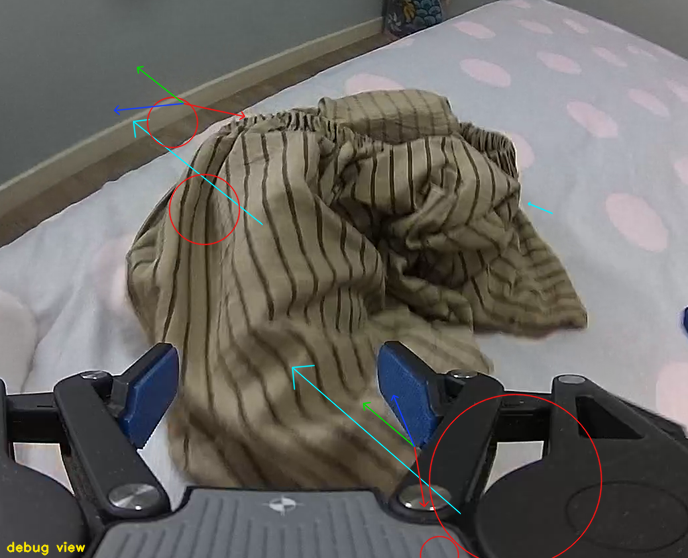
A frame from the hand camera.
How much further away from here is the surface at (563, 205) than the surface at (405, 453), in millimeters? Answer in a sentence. That's about 229 millimeters.
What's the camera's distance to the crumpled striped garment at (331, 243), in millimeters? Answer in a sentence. It's about 238 millimeters away.
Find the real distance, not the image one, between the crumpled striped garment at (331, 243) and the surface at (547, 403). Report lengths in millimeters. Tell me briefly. 153 millimeters
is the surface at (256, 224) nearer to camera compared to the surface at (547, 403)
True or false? False
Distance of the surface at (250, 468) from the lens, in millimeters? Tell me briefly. Around 209 millimeters.
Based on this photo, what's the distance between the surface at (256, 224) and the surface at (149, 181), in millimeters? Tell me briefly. Around 204 millimeters, point to point.
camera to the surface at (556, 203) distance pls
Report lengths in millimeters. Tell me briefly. Approximately 416 millimeters.
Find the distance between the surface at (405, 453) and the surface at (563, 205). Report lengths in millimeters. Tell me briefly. About 315 millimeters.
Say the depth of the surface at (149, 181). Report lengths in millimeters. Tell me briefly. Close to 381 millimeters.
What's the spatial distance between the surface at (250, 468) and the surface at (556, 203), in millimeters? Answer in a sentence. That's roughly 344 millimeters.
